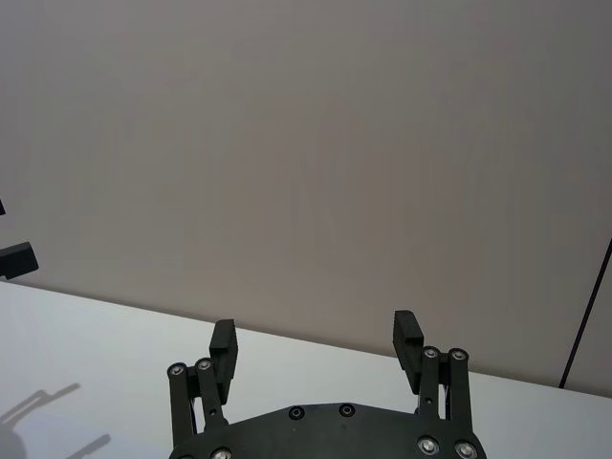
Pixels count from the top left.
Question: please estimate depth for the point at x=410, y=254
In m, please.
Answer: 0.401 m

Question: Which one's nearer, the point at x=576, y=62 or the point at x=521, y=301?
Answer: The point at x=576, y=62

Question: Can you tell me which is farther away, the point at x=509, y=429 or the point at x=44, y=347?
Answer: The point at x=44, y=347

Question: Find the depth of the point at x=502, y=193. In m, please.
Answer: 0.348 m

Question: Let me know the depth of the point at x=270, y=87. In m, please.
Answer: 0.368 m

